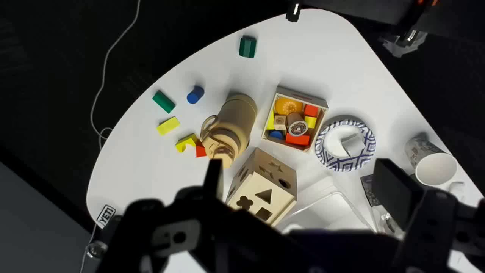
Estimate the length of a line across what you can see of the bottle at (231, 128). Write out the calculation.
Real size ≈ 9.4 cm
Edges: (216, 115), (248, 144)
Size in pixels = √((248 − 216)² + (144 − 115)²) = 43 px
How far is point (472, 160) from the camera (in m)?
1.571
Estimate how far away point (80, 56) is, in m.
1.650
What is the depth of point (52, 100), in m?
1.813
